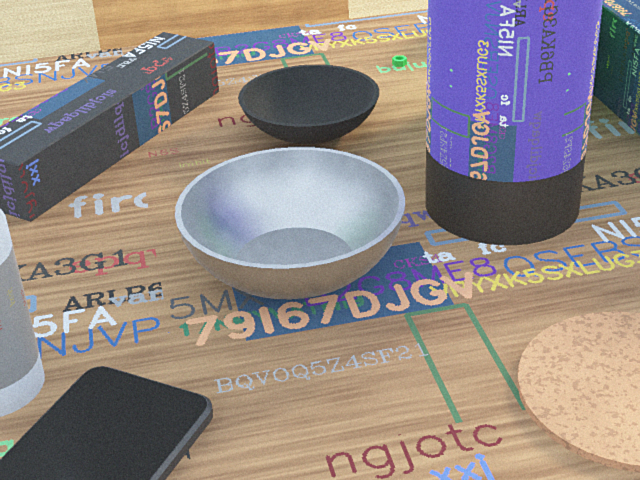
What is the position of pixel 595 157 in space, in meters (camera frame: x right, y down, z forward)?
(0.169, -0.051, 0.643)

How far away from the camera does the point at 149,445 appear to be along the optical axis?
44.1 cm

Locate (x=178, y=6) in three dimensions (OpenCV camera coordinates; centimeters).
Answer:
(-30.1, -49.7, 222.9)

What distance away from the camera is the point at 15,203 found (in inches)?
23.88

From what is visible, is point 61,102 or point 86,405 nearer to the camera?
point 86,405

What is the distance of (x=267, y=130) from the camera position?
2.150 feet

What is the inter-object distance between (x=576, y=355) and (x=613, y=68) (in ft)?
0.874

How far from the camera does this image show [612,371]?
1.552 ft

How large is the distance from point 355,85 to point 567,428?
1.071 ft

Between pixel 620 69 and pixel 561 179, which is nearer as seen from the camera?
pixel 561 179

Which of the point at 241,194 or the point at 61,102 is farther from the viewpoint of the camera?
the point at 61,102

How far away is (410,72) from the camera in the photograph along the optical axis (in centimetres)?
75.8

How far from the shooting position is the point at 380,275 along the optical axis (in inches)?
21.64

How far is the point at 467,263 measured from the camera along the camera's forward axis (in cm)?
55.5

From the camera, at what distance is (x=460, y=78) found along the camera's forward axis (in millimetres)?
526

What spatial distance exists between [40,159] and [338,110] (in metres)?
0.204

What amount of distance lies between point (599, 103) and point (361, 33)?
208 millimetres

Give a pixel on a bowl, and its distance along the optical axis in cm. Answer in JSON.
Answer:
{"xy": [291, 220], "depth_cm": 58.6}
